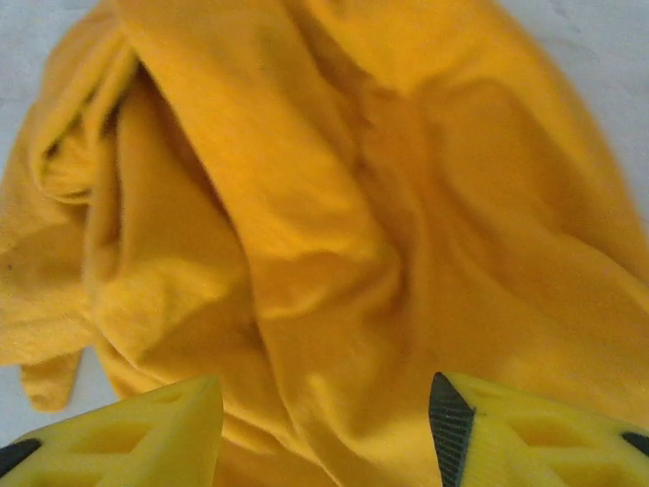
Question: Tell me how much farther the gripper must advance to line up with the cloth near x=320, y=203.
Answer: 6.9 centimeters forward.

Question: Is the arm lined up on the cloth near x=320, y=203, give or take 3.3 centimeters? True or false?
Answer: true

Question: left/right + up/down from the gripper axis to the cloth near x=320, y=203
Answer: 0.1 centimeters left / 2.2 centimeters up.

